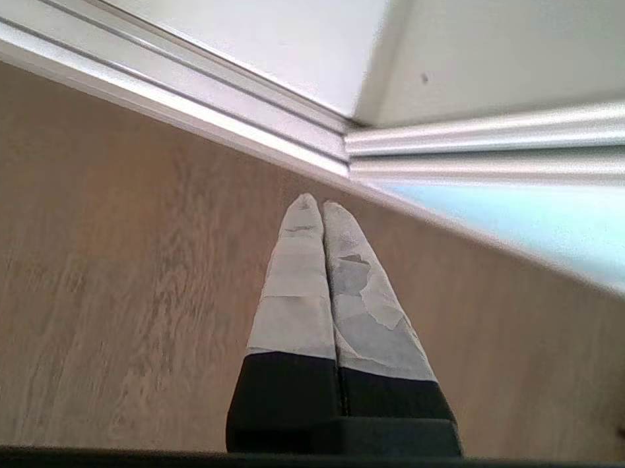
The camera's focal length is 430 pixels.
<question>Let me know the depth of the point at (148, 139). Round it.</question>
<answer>About 62cm from the camera.</answer>
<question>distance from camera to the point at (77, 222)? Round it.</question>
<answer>Maybe 59cm.</answer>
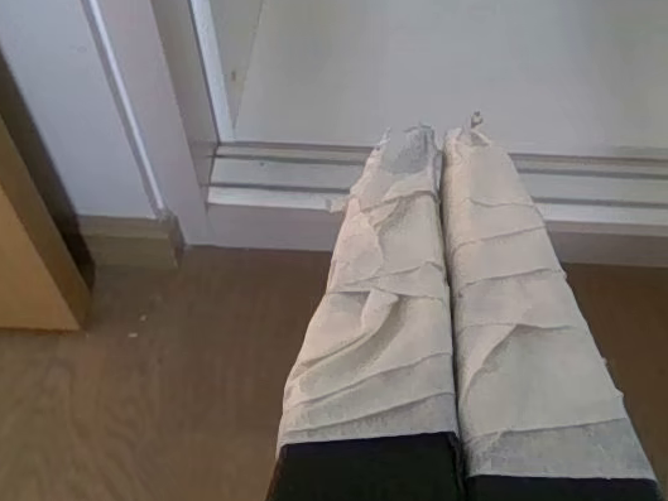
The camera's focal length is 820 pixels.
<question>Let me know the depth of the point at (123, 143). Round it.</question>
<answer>About 79cm from the camera.</answer>
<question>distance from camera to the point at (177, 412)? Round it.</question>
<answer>Maybe 85cm.</answer>
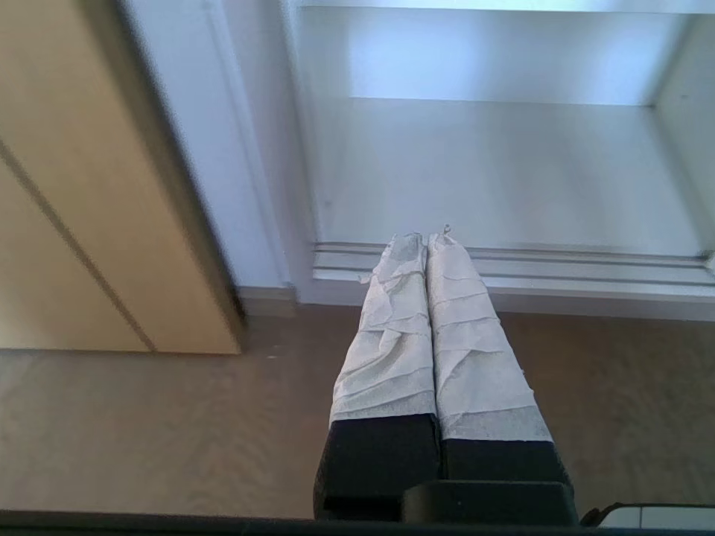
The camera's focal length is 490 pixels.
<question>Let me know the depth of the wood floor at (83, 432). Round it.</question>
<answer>About 82cm from the camera.</answer>
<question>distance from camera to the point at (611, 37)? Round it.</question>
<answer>Maybe 109cm.</answer>
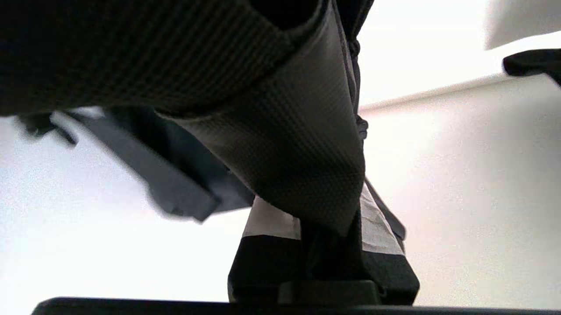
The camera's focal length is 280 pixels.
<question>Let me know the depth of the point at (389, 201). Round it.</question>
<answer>About 48cm from the camera.</answer>
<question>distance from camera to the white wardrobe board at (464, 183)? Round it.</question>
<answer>Maybe 44cm.</answer>
